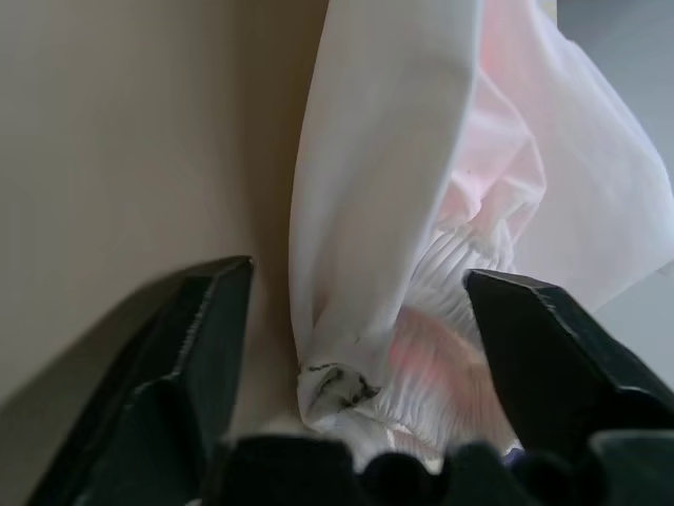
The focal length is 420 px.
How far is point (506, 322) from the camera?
0.085 m

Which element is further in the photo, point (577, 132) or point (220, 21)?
point (577, 132)

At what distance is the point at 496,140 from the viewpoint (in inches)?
4.51

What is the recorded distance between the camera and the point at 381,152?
87 mm

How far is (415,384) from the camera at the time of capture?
10.7 centimetres

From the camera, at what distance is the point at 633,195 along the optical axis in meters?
0.139

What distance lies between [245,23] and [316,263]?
56mm

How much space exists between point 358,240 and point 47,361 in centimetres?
6.4

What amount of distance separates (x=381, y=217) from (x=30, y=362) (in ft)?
0.234

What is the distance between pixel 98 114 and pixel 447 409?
0.105 metres

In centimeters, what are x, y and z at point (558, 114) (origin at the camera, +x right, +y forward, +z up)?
(7.1, 13.2, 4.4)

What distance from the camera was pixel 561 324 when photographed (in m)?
0.068

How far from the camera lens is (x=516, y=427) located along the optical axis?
81 millimetres

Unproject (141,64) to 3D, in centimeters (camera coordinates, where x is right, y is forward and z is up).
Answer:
(-3.8, 8.0, 3.6)

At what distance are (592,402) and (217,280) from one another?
68 millimetres

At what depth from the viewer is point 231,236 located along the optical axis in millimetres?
96

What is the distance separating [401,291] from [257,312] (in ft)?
0.120

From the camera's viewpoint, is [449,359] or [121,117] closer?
[121,117]

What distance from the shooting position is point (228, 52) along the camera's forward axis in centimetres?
9.1

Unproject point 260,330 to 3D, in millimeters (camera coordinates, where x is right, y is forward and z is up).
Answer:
(-19, 105, -20)

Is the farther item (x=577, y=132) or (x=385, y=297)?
(x=577, y=132)
